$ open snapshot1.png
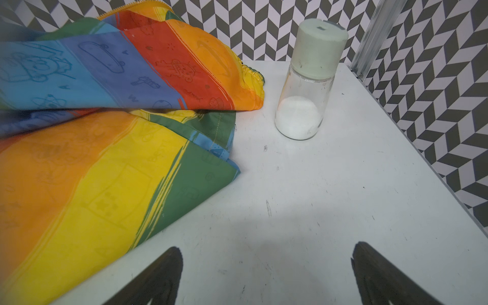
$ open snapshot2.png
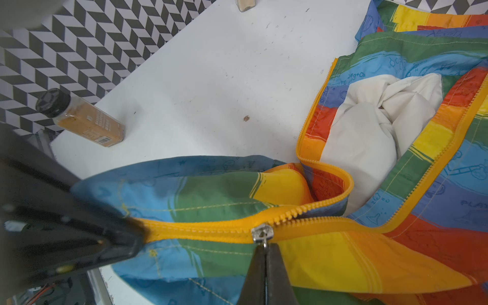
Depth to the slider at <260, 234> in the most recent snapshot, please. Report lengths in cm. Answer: 8.7 cm
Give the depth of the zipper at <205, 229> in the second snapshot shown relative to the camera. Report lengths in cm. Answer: 9.7 cm
